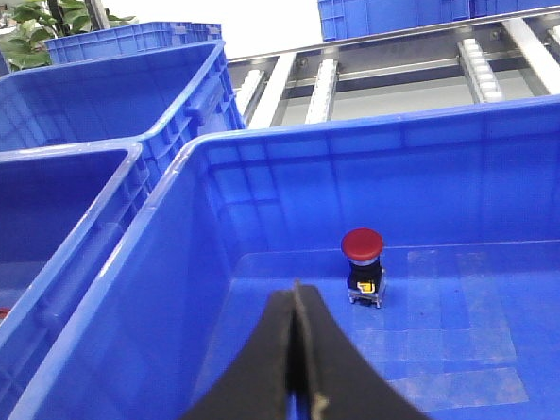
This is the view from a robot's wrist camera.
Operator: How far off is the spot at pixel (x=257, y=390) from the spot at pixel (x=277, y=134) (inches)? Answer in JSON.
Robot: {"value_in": 15.4}
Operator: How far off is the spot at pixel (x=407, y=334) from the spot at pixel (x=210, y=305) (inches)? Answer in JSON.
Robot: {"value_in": 7.6}
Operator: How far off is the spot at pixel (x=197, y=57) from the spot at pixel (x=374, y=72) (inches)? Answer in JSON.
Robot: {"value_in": 18.6}
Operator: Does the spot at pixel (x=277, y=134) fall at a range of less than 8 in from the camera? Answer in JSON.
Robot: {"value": false}
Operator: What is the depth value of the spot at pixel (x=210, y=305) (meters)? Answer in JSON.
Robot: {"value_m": 0.475}
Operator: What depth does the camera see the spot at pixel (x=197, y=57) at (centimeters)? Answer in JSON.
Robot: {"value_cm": 76.1}
